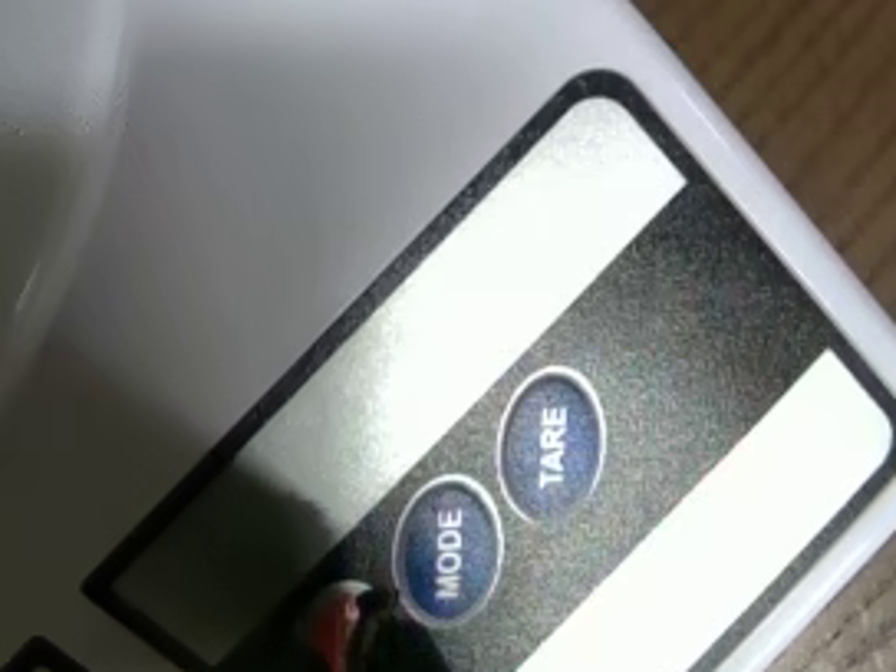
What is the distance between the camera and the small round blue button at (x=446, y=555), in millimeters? 104mm.
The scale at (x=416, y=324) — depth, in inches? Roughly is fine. 4in.
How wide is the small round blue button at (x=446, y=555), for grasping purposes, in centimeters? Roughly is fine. 1cm.
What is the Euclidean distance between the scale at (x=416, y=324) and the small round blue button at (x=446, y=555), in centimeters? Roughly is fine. 2cm.
